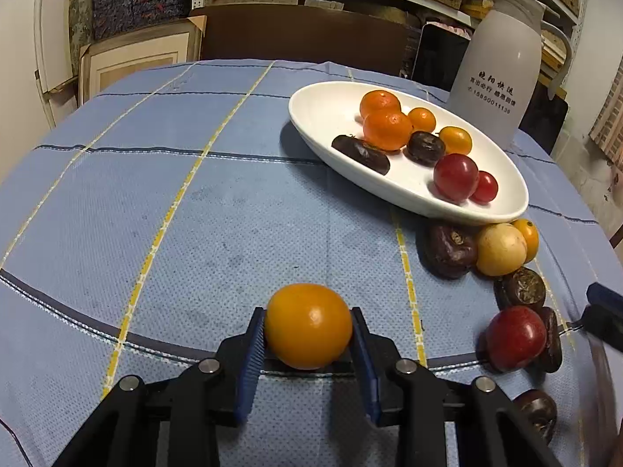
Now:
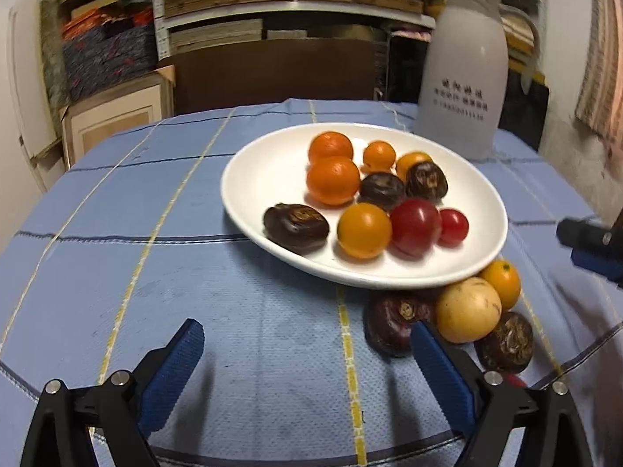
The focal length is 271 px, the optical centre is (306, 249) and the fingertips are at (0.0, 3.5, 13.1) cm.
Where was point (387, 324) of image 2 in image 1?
[444, 244]
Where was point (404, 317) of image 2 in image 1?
[455, 242]
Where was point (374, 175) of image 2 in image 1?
[420, 133]
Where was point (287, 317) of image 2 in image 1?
[352, 230]
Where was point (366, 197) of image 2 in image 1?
[414, 149]
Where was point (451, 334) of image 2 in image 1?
[488, 265]
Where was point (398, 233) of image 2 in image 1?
[443, 179]
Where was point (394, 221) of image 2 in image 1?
[440, 170]
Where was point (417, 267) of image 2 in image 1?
[460, 207]
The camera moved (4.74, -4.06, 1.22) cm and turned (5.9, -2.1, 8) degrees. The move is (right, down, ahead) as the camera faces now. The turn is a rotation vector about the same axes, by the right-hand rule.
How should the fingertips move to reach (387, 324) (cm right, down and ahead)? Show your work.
Match in image 1: (444, 244)
Lens distortion: too large to triangulate
Estimated depth ≈ 13.9 cm
Right of the camera ≈ 4.4 cm
Down from the camera ≈ 4.1 cm
Offset = (right, down, depth) - fingertips = (4.4, 4.1, 13.9) - (0.0, 3.5, 13.1) = (4.4, 0.6, 0.8) cm
Would closing now pinch that exact spot? maybe
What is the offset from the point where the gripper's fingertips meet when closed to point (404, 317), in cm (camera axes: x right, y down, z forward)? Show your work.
Match in image 1: (455, 242)
Lens distortion: too large to triangulate
Estimated depth ≈ 14.0 cm
Right of the camera ≈ 5.4 cm
Down from the camera ≈ 3.8 cm
Offset = (right, down, depth) - fingertips = (5.4, 3.8, 14.0) - (0.0, 3.5, 13.1) = (5.4, 0.3, 0.9) cm
Would closing now pinch that exact spot? no
